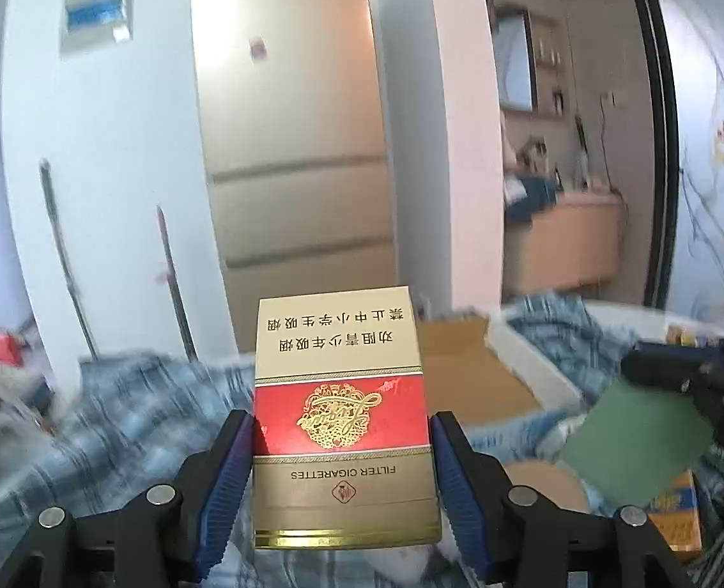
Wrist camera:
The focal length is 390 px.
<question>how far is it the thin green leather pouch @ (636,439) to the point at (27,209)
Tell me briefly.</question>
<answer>Just about 74.5 inches.</answer>
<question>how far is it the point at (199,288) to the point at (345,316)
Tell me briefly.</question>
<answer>Just about 61.2 inches.</answer>
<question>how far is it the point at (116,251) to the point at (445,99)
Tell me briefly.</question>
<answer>Just about 54.3 inches.</answer>
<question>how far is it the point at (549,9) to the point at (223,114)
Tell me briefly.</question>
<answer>Just about 78.9 inches.</answer>
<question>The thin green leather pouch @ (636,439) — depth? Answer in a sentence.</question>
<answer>The thin green leather pouch @ (636,439) sits about 6.4 inches away.</answer>
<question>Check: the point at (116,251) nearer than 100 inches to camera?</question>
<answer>yep</answer>
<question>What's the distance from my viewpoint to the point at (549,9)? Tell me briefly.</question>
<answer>Estimated at 64.6 inches.</answer>
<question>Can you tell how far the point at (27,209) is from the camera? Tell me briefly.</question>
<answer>46.0 inches.</answer>
